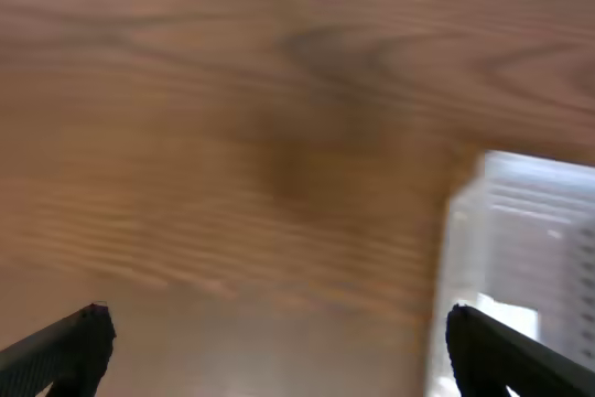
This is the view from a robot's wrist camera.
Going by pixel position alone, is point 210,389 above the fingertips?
No.
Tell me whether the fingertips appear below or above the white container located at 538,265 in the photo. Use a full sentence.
In the photo, the fingertips are below the white container located at 538,265.
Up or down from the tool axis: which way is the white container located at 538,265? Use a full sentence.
In the gripper's frame, the vertical direction toward the white container located at 538,265 is down.
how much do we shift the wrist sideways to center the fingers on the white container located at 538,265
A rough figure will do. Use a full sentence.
Taken left-right from the claw, the white container located at 538,265 is located 23 centimeters to the right.
